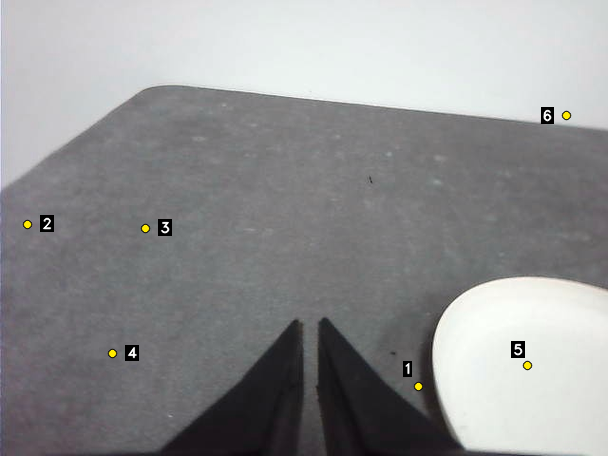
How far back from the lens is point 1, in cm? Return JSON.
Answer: {"value_cm": 25.8}
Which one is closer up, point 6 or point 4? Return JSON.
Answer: {"value": "point 4"}
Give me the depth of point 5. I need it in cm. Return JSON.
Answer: {"value_cm": 27.7}
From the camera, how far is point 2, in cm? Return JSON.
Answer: {"value_cm": 35.7}
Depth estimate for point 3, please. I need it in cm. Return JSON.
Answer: {"value_cm": 36.7}
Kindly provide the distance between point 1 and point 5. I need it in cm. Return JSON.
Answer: {"value_cm": 7.7}
